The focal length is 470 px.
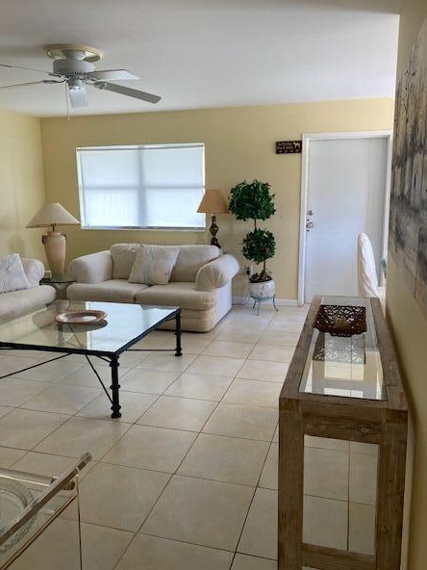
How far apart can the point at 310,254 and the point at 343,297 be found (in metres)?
2.69

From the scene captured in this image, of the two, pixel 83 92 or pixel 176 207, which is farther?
pixel 176 207

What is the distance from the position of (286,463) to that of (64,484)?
0.72 meters

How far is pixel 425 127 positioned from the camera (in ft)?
4.30

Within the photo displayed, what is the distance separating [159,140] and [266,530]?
188 inches

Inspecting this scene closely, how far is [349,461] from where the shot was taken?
8.22ft

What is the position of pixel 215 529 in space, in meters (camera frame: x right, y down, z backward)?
(0.01, 1.04, -2.03)

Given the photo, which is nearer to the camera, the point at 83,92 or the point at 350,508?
the point at 350,508

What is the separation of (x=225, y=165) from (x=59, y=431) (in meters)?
3.76

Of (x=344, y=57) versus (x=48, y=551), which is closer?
(x=48, y=551)

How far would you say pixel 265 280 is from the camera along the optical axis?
532cm

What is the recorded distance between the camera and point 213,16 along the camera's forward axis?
2617 millimetres

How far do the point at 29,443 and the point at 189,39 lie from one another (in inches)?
104

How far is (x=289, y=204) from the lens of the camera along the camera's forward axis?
215 inches

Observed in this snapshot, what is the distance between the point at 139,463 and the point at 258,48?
2.73m

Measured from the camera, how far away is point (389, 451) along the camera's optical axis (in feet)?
4.81

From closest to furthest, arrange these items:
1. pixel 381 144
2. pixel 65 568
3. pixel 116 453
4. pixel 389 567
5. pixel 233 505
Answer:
pixel 389 567
pixel 65 568
pixel 233 505
pixel 116 453
pixel 381 144

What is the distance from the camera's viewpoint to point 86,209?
629cm

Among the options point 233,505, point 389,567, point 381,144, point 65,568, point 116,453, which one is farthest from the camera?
point 381,144

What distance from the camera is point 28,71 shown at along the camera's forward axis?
12.1 feet

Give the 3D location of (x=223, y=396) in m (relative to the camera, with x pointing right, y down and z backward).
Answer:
(0.07, 0.77, -3.29)

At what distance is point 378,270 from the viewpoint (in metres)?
5.31

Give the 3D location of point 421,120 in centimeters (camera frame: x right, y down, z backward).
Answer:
(62, -48, -139)
